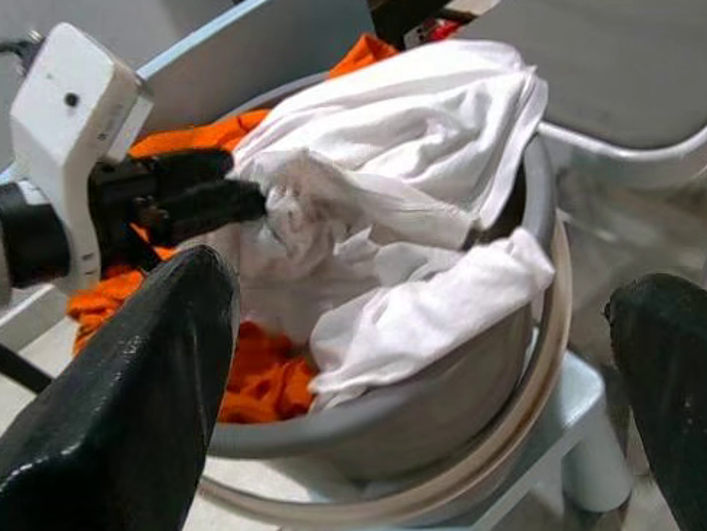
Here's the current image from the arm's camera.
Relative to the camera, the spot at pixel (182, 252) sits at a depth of 96 millimeters.
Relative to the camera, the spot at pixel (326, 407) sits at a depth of 291 millimeters.
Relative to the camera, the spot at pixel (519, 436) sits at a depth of 400 millimeters.
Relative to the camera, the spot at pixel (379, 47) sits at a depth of 458 millimeters.
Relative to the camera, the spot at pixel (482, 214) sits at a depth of 363 millimeters.
